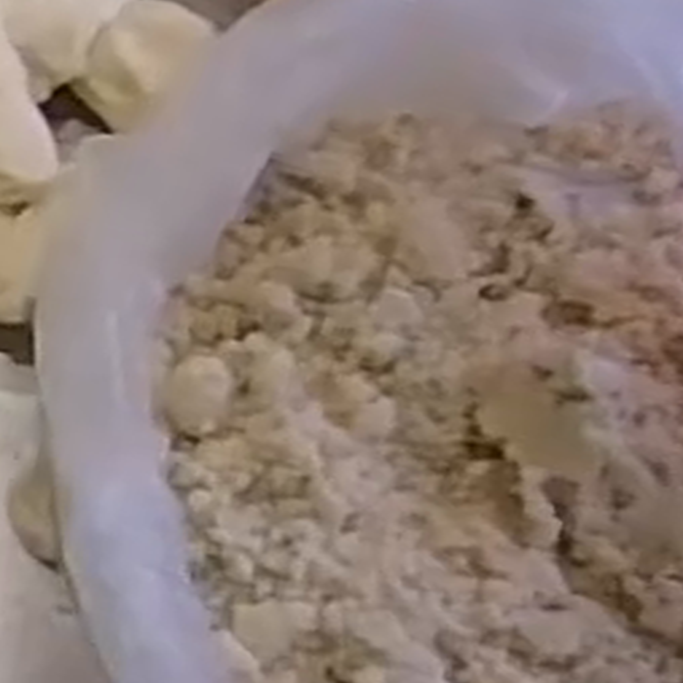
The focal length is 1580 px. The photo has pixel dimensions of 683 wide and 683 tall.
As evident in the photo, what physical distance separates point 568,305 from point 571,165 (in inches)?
2.66

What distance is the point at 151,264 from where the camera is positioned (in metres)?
0.468

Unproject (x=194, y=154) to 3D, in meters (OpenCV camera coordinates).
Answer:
(-0.043, -0.054, 0.468)

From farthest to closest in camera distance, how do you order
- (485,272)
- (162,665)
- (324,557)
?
(485,272)
(324,557)
(162,665)

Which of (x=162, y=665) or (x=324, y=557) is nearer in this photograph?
(x=162, y=665)

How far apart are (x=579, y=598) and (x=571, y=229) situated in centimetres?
14.2

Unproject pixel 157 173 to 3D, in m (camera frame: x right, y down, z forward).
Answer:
(-0.054, -0.048, 0.467)

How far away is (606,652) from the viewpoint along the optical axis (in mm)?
441

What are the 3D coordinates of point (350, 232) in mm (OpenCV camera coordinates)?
(3, -35, 529)

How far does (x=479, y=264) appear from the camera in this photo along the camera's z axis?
0.537m

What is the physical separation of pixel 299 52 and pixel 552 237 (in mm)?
119

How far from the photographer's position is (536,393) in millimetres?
486

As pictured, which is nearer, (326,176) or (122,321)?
(122,321)

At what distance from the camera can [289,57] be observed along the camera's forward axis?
467mm

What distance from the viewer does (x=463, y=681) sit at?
1.457ft

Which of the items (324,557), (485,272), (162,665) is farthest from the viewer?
(485,272)

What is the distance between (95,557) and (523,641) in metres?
0.124

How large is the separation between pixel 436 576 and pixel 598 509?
5.2 cm

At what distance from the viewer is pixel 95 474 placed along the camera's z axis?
1.449 feet

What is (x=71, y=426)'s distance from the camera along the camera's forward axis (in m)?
0.452

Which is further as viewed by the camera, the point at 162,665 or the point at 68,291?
the point at 68,291

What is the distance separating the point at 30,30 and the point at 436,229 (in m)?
0.155

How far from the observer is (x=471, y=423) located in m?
0.496
